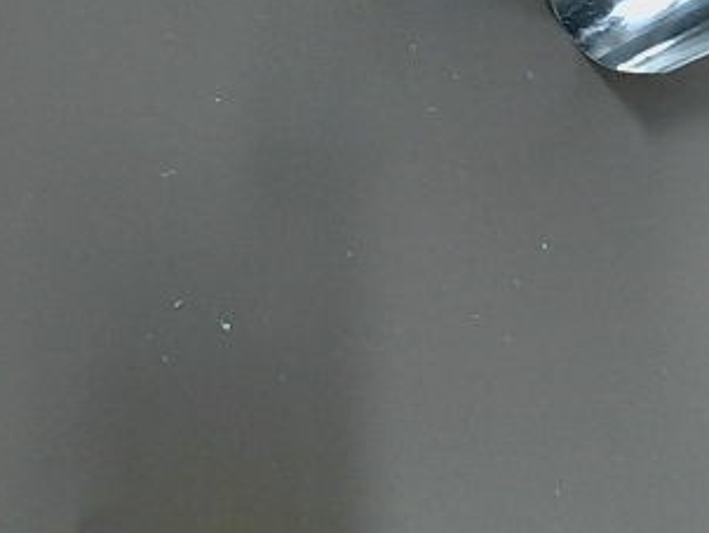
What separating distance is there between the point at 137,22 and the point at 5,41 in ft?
0.163

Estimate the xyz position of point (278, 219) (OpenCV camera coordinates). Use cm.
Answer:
(-2.8, -1.7, 39.6)

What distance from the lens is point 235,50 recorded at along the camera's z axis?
39.9 centimetres

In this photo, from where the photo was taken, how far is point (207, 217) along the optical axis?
1.308 feet

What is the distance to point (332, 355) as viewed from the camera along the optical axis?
392 mm

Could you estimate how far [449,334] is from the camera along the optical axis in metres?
0.388

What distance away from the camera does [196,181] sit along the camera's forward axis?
0.399m

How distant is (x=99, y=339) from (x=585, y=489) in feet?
0.597

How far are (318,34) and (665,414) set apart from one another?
0.185 m

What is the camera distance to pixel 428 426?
38.7 cm

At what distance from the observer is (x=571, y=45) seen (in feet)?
1.267

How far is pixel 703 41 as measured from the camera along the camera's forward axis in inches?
14.23

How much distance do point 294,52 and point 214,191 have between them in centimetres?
5.9

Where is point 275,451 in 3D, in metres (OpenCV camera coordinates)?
(-0.028, 0.066, 0.393)

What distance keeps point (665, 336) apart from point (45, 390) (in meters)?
0.223

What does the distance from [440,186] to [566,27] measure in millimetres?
73

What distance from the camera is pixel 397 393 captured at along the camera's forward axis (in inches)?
15.32

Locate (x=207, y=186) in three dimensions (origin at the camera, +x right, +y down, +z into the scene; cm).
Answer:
(-5.3, -2.9, 39.9)
